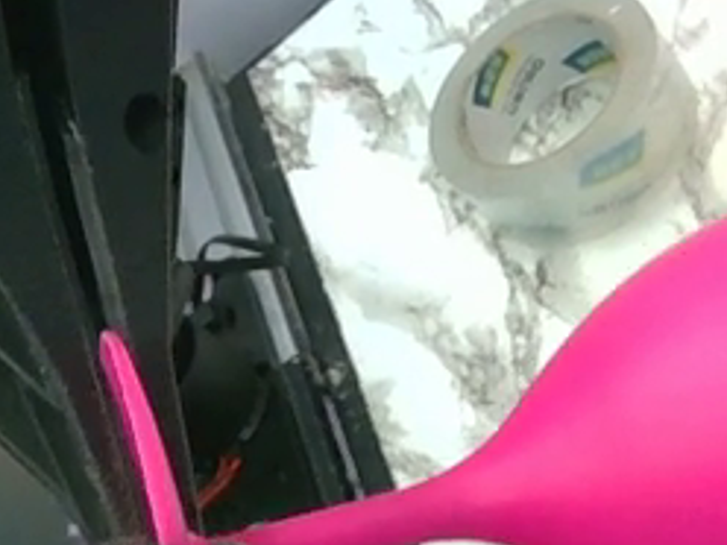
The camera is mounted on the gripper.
(1) Say the tape roll is blown leftward. Does it drift toward the middle or the edge of the image?
(A) the middle (B) the edge
Solution: (A)
(2) To tow the tape roll toward the nearer side edge of the picture, do you pull it right?
(A) yes (B) no
Solution: (A)
